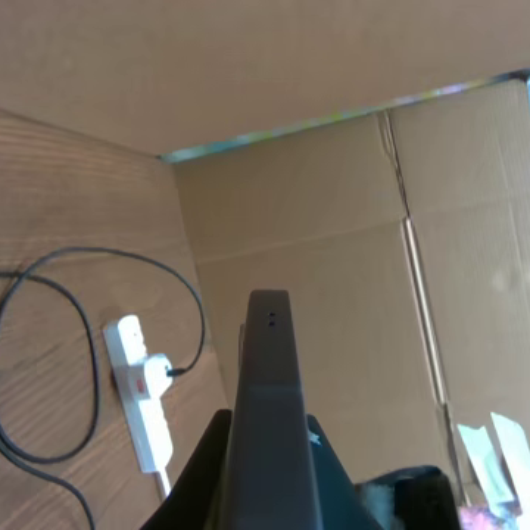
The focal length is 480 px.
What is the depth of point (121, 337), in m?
0.603
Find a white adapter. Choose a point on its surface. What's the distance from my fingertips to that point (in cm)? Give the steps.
Where the fingertips would meet: at (268, 435), depth ≈ 9.5 cm
White adapter: at (143, 382), depth ≈ 59.1 cm
Forward = object depth - fingertip depth = 59.1 - 9.5 = 49.6 cm
Right of the fingertips ≈ -16.0 cm
Down from the fingertips ≈ 11.0 cm
Total distance = sqrt(forward^2 + right^2 + down^2) = sqrt(49.6^2 + (-16.0)^2 + 11.0^2) = 53.3 cm
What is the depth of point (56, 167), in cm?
58.5
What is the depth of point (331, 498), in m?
0.061
